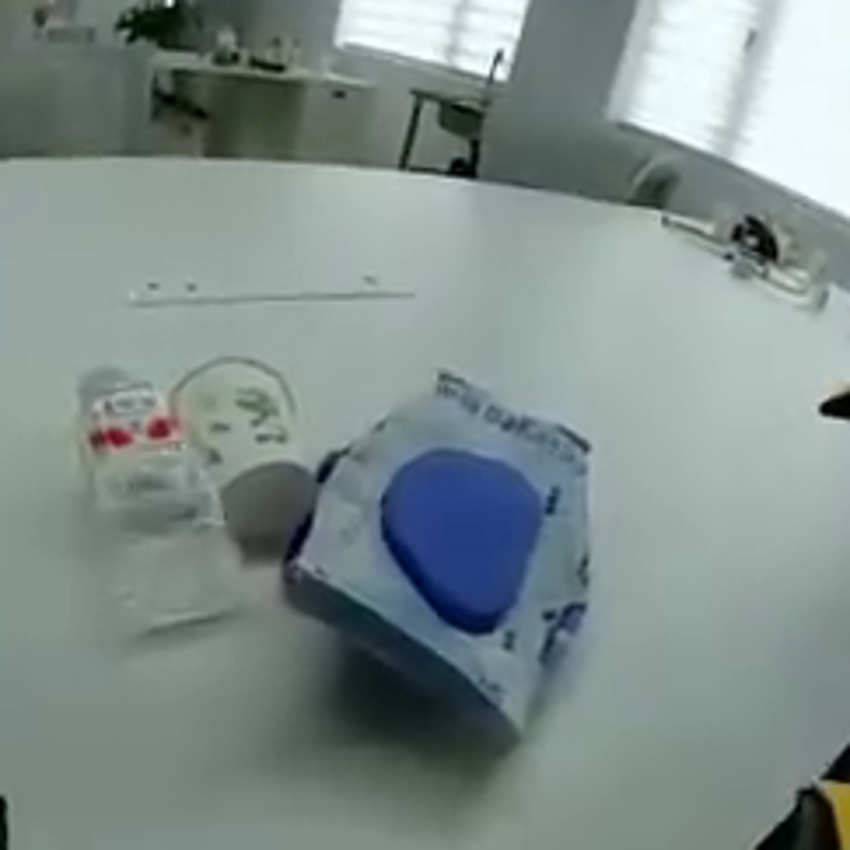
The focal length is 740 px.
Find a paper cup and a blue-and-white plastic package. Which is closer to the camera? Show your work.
Paper cup: pixel (236, 407), depth ~ 36.7 cm
Blue-and-white plastic package: pixel (438, 554), depth ~ 32.0 cm
Depths: 32.0 < 36.7
Closer to the camera: blue-and-white plastic package
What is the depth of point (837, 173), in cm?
210.4
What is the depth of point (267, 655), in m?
0.32
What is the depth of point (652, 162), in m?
2.55
